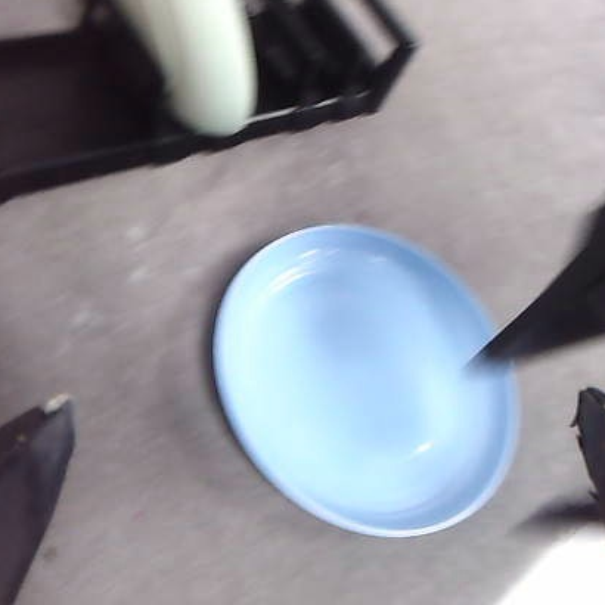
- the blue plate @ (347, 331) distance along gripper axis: 294 mm
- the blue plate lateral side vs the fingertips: right
